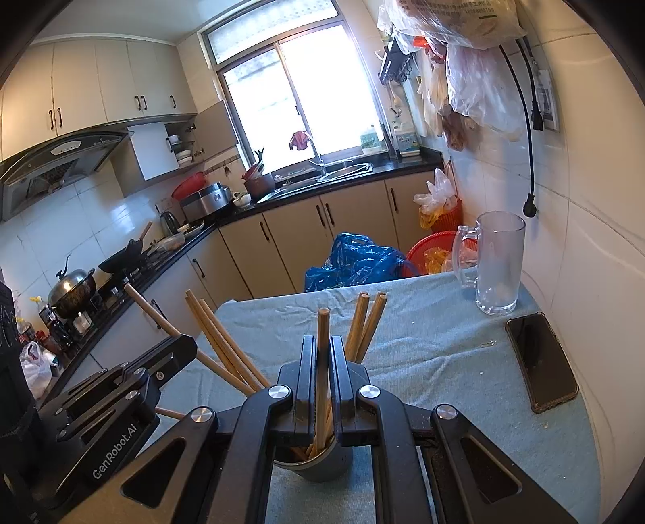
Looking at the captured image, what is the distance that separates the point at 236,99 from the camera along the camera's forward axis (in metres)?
1.613

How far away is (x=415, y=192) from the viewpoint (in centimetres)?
120.8

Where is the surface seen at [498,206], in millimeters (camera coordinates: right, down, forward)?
(564, -225, 601)

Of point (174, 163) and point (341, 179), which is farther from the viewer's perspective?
point (174, 163)

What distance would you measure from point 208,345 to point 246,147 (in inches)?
72.32

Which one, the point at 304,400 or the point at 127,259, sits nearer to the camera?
the point at 304,400

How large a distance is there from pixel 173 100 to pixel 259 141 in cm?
83.7

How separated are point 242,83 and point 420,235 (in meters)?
1.866

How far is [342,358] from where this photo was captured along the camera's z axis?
0.101 metres

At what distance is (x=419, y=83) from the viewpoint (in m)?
0.859

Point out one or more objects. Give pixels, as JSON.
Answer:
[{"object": "empty glass mug", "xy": [498, 265]}, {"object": "black phone", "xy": [539, 360]}]

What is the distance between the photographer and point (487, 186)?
2.089 feet

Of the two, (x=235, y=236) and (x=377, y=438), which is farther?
(x=235, y=236)

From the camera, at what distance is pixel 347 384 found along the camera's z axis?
0.275 ft

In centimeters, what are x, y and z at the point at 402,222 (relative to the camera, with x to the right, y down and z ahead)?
(47.5, -31.3, 130.8)

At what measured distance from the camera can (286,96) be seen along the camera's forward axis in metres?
1.562

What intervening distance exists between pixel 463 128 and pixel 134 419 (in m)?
1.014

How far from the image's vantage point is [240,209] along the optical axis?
1.557 metres
